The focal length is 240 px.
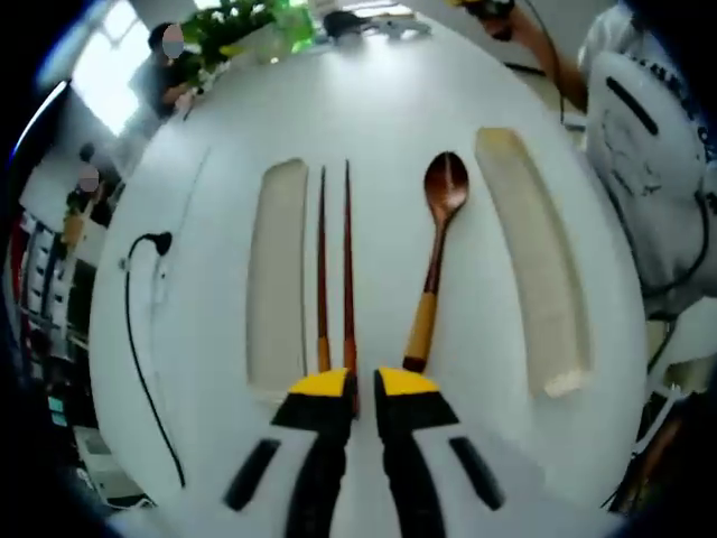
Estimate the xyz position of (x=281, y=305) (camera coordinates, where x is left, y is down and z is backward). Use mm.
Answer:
(70, 32, -188)

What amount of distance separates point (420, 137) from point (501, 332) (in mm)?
205

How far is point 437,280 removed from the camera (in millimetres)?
163

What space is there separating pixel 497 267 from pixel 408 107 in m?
0.224

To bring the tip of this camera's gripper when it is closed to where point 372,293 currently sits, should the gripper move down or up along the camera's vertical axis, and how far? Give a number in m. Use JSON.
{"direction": "up", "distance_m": 0.031}

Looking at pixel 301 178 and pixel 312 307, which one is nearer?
pixel 312 307

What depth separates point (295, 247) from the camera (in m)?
0.204

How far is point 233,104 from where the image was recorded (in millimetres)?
382

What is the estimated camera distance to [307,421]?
0.228 feet

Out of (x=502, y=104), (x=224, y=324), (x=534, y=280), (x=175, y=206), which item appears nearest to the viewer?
(x=534, y=280)

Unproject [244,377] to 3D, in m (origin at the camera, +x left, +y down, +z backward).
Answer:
(0.108, 0.098, -0.174)

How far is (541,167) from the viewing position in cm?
18.0

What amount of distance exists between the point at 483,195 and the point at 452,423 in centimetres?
18.4

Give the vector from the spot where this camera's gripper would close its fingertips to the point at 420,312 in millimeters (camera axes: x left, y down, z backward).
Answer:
(-41, -19, -34)

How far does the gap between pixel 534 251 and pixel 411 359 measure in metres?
0.132

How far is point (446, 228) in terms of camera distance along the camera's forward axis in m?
0.177

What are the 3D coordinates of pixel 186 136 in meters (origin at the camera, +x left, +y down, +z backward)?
(0.466, -0.343, -0.404)

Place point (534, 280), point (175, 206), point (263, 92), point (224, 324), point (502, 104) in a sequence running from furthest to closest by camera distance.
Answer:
1. point (263, 92)
2. point (175, 206)
3. point (502, 104)
4. point (224, 324)
5. point (534, 280)

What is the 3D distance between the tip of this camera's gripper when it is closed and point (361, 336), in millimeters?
43

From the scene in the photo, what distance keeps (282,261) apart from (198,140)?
42.7 cm

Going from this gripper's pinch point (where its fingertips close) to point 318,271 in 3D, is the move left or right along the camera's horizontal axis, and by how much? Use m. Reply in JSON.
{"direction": "left", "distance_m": 0.036}

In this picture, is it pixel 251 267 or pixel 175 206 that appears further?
pixel 175 206

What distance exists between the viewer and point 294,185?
23.0cm

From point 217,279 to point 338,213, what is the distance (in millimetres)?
146

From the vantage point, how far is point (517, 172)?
182 mm

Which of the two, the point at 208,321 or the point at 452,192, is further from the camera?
the point at 208,321

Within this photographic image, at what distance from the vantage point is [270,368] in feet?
0.564
